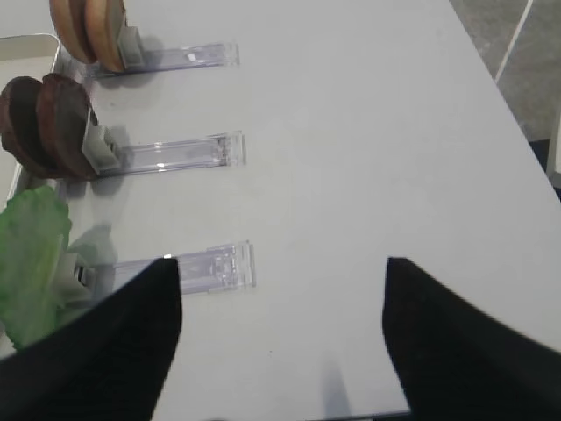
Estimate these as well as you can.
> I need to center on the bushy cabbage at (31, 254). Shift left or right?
Left, as far as I can tell.
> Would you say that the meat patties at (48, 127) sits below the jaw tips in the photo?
No.
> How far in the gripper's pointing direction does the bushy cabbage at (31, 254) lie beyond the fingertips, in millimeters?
Around 140 millimeters forward.
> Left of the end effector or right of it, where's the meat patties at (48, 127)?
It's left for the meat patties at (48, 127).
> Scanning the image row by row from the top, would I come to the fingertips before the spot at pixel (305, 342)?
Yes.
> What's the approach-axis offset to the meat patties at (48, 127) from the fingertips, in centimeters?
Approximately 23 centimeters.
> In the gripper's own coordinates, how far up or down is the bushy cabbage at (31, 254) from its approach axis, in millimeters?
It's 68 millimeters down.
